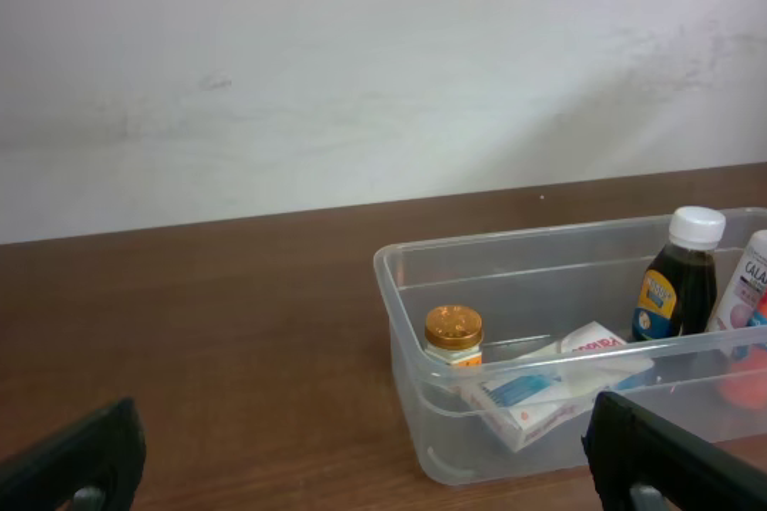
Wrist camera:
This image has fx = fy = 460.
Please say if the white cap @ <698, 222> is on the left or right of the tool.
right
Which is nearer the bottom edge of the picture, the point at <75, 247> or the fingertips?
the fingertips
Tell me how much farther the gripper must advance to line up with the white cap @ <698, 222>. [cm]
approx. 21.3 cm
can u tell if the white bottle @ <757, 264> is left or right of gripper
right
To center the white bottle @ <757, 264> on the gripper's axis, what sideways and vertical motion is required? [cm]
right 27.2 cm / down 7.4 cm
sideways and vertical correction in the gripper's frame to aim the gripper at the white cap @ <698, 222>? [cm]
right 21.9 cm / down 4.1 cm
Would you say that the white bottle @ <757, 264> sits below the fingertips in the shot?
no
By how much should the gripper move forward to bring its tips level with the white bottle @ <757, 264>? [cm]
approx. 21.5 cm
